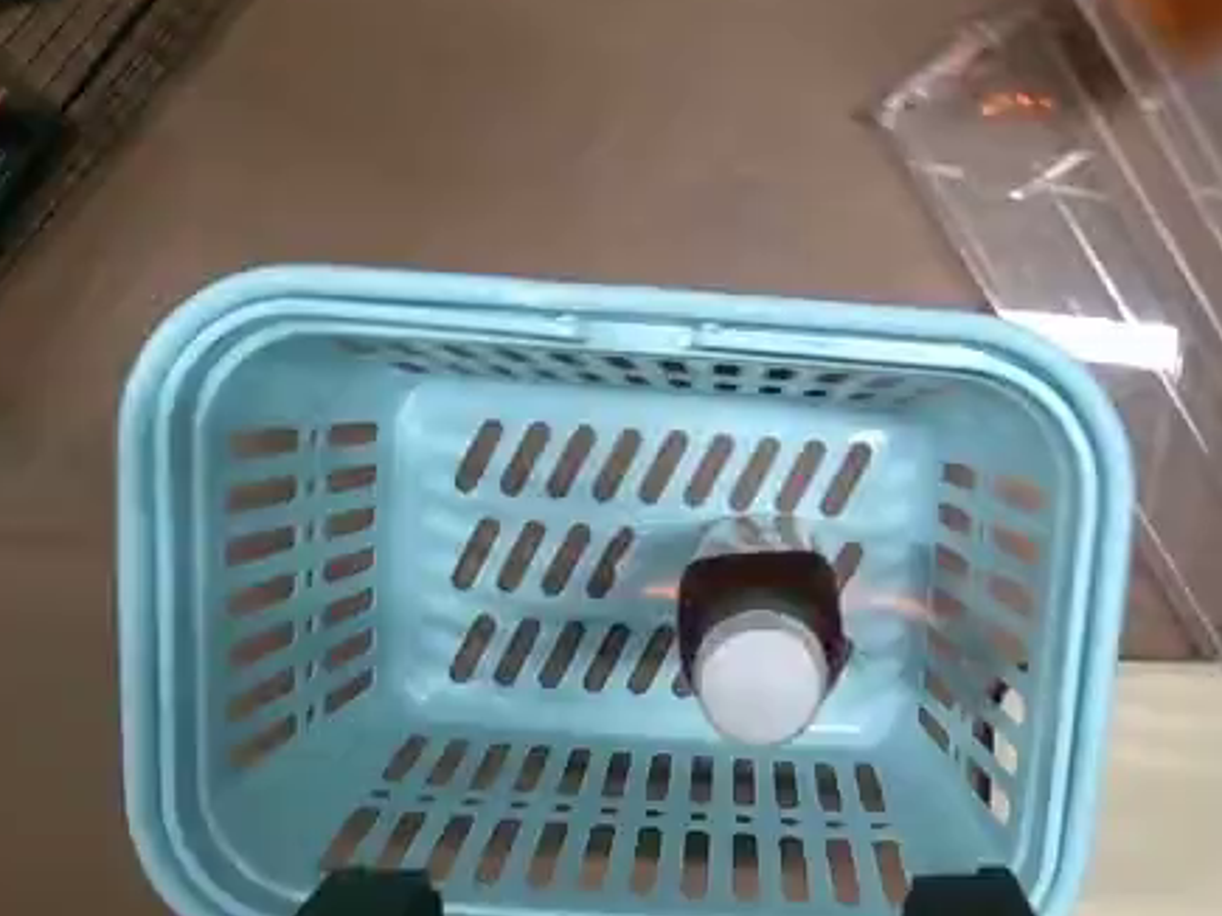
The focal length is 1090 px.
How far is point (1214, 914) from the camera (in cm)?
55.5
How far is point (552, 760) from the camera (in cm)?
49.8
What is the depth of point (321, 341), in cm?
36.6
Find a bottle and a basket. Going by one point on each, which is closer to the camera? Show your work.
Bottle: at (765, 642), depth ≈ 32.6 cm
Basket: at (414, 493), depth ≈ 51.5 cm
Comparison: 32.6 < 51.5
Closer: bottle
